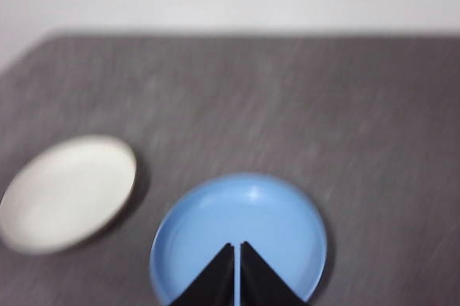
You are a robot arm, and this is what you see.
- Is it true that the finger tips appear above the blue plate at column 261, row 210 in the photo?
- No.
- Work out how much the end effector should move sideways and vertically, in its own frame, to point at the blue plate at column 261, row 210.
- 1.3 in right, 5.4 in down.
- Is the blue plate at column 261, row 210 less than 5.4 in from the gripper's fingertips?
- No.
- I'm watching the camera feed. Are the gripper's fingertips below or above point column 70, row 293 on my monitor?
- Above.
